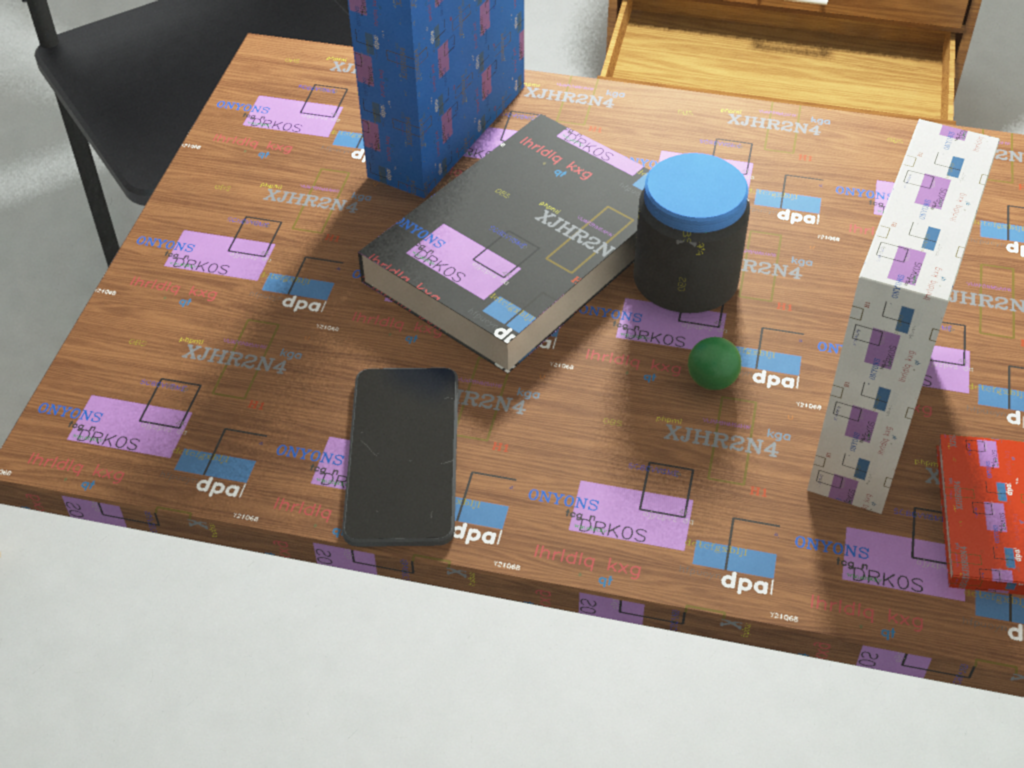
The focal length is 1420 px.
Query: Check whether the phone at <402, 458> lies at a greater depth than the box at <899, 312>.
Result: yes
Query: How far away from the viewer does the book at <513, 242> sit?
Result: 1.121m
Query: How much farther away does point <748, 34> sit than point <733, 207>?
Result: 1.462m
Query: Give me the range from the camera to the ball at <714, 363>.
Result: 1.033m
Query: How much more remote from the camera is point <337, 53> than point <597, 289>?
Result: 0.218m
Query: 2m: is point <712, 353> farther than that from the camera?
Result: no
